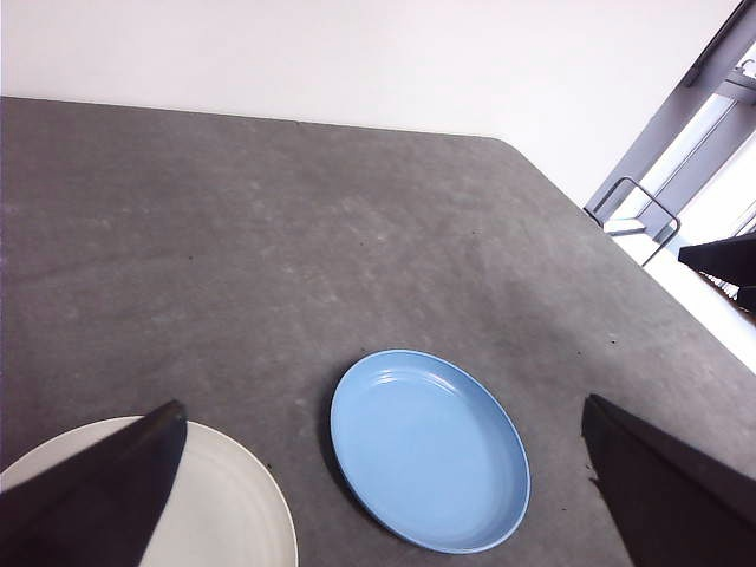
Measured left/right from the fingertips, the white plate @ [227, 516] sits 116 millimetres to the left.
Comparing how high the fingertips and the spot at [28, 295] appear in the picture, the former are lower.
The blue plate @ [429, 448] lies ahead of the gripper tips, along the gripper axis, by 310 millimetres.
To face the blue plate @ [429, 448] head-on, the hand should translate 38 millimetres to the right and 248 millimetres down.
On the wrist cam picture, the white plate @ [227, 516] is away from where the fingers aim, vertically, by 223 millimetres down.
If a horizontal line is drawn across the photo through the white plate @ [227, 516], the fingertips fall above it.
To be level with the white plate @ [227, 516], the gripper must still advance 201 millimetres.
